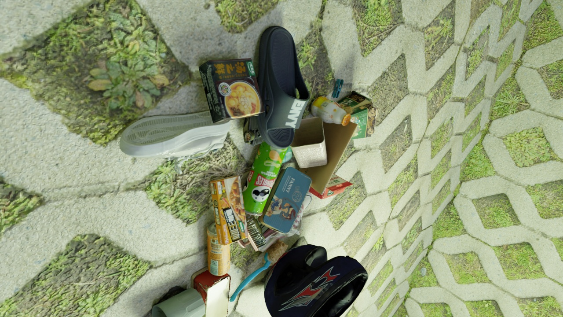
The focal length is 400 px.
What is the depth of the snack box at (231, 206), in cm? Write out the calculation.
Opposite edges: (224, 178), (233, 242)
Real size: about 15.3 cm
Size in the image = sqrt((233 - 224)^2 + (242 - 178)^2) = 65 px
Depth = focal length * real size / size in the image = 400 * 15.3 / 65 = 94.2 cm
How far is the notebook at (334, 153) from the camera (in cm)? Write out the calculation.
Opposite edges: (350, 122), (315, 190)
Real size: about 21.2 cm
Size in the image = sqrt((350 - 315)^2 + (190 - 122)^2) = 76 px
Depth = focal length * real size / size in the image = 400 * 21.2 / 76 = 111.6 cm
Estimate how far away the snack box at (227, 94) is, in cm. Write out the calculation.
Opposite edges: (224, 59), (238, 118)
Real size: about 11.9 cm
Size in the image = sqrt((238 - 224)^2 + (118 - 59)^2) = 61 px
Depth = focal length * real size / size in the image = 400 * 11.9 / 61 = 78.0 cm
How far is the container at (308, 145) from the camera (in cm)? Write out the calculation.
Opposite edges: (308, 118), (308, 168)
Real size: about 13.2 cm
Size in the image = 168 - 118 = 50 px
Depth = focal length * real size / size in the image = 400 * 13.2 / 50 = 105.6 cm
